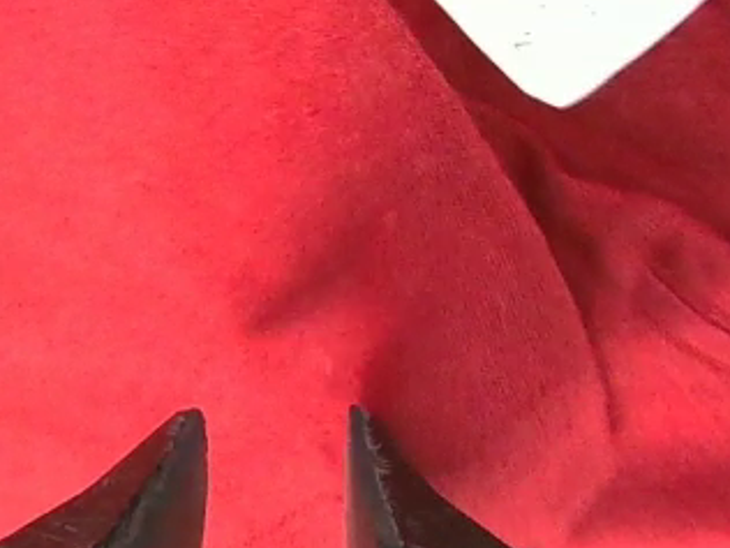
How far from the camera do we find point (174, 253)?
0.15 meters

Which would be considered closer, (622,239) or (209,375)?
(622,239)

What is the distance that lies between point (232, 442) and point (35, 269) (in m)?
0.05

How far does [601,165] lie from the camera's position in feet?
0.45

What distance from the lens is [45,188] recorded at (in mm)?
142

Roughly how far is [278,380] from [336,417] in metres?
0.01

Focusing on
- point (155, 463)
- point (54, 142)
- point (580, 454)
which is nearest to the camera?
point (155, 463)

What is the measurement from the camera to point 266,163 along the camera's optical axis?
13.8cm

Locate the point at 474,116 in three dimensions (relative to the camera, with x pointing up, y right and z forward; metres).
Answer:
(0.023, 0.016, 0.135)

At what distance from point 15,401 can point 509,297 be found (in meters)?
0.09

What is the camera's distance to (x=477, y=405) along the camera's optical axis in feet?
0.50

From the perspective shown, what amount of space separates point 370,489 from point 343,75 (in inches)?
2.29

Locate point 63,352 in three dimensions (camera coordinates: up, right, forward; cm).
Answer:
(-1.4, -5.5, 16.0)

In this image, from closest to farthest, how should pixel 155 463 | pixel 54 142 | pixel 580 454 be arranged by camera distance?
1. pixel 155 463
2. pixel 54 142
3. pixel 580 454

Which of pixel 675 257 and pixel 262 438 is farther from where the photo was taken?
pixel 262 438

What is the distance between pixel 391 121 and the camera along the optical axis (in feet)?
0.44

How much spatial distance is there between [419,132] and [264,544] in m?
0.09

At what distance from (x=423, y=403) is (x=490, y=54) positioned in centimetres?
5.8

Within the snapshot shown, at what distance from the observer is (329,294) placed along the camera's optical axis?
0.15 m

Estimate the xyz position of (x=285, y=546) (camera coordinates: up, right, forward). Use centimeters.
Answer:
(-5.4, -1.6, 17.7)

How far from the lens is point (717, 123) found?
13.3 cm

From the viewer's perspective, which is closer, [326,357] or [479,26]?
[479,26]

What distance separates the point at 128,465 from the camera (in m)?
0.12
